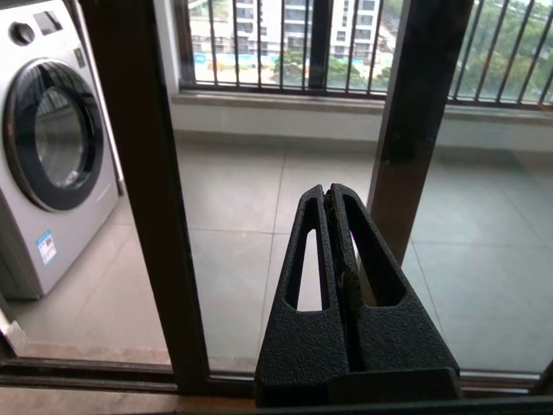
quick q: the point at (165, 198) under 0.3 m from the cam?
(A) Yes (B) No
B

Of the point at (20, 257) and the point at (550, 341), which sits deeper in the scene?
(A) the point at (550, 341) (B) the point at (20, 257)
B

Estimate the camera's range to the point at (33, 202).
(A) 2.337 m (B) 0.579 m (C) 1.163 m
C

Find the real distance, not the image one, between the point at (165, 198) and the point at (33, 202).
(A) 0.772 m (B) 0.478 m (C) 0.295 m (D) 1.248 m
A

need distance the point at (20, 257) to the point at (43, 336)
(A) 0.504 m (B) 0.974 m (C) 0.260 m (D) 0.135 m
C

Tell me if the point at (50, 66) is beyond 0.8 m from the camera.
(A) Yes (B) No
A

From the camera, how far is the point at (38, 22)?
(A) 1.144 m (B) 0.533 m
A

